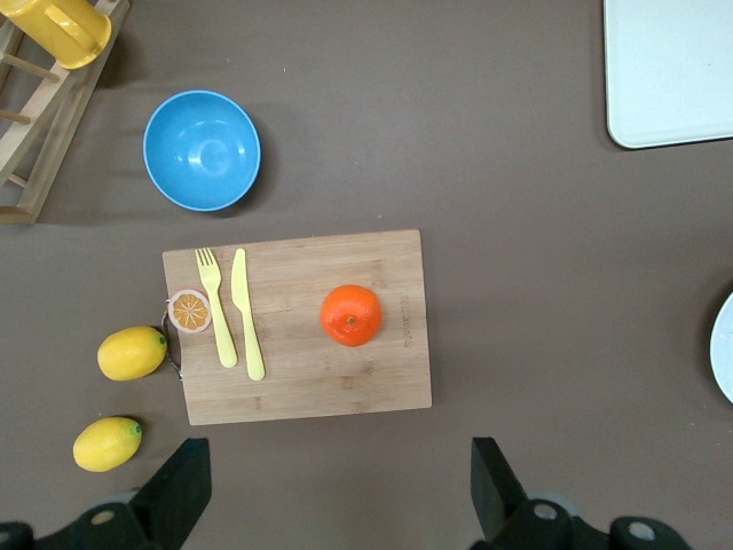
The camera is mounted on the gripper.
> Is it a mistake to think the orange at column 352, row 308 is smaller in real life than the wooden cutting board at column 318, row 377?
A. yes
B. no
B
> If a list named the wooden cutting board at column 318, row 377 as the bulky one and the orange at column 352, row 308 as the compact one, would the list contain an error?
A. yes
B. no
B
